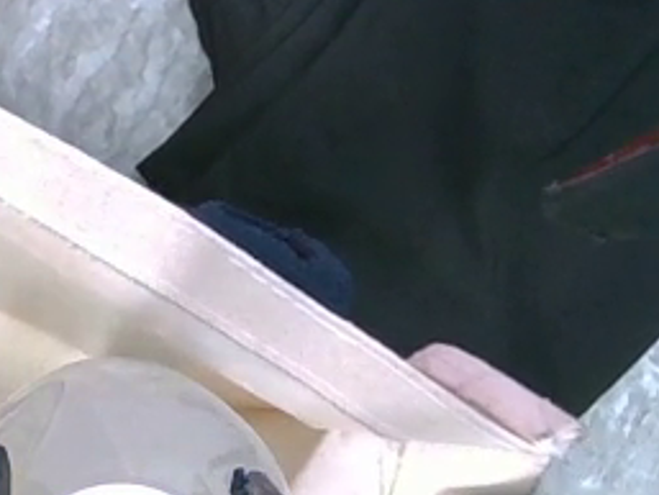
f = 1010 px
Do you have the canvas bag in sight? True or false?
true
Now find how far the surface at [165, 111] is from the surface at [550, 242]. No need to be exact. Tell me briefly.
Around 7 inches.
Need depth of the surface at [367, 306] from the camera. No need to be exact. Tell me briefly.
Roughly 18 inches.
